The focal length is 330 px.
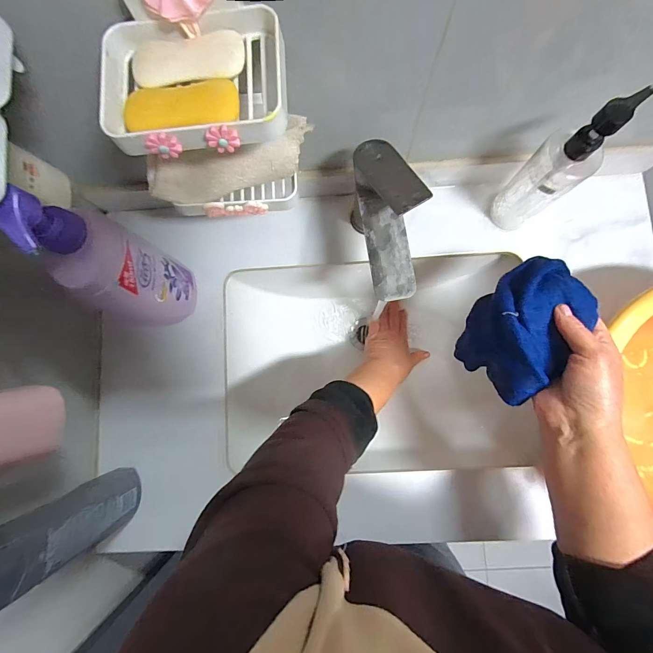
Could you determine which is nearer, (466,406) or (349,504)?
(349,504)

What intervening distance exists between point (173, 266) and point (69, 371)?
19.8cm

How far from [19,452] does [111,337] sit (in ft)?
0.743

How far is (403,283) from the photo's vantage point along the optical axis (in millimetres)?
359

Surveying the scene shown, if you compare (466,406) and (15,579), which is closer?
(15,579)

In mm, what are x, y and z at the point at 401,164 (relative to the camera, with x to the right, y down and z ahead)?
(77, -167, 343)

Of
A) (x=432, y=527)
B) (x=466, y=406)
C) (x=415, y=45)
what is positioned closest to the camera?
(x=415, y=45)

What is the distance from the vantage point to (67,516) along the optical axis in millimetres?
340

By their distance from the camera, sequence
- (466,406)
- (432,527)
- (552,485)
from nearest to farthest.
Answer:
(552,485) < (432,527) < (466,406)

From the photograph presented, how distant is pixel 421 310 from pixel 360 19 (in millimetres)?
408

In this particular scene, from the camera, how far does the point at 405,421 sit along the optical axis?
1.816 feet

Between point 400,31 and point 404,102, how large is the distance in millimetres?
69

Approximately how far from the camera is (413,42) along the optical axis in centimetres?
39.0

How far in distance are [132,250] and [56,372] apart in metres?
0.213

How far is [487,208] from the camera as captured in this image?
480mm

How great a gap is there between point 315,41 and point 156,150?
263 millimetres

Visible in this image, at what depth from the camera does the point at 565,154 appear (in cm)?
34.3

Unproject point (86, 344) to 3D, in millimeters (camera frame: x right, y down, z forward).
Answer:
(-335, 26, 465)

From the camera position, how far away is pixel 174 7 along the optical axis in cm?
22.3

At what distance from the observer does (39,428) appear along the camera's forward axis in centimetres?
29.8

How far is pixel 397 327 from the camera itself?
58.2cm

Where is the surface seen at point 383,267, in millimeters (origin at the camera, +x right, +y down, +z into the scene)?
(62, -64, 362)

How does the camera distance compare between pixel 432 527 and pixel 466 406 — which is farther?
pixel 466 406
